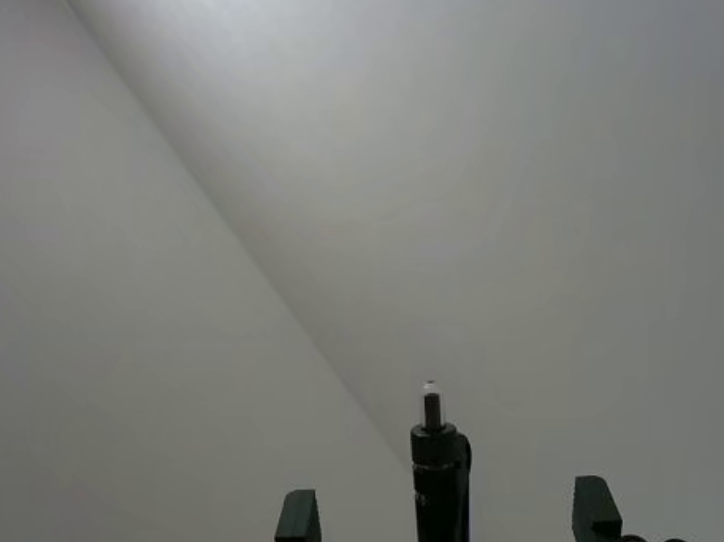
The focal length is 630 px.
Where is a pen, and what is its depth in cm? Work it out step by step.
Location: (439, 523)
Edges: (415, 507), (469, 507)
Apparent span = 469 − 415 = 54 px
Real span ≈ 1.4 cm
Depth = focal length × real span ÷ apparent span = 630 × 1.4 ÷ 54 = 16.3 cm
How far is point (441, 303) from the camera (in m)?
0.624
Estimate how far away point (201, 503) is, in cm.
80.1
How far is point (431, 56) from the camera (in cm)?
47.0
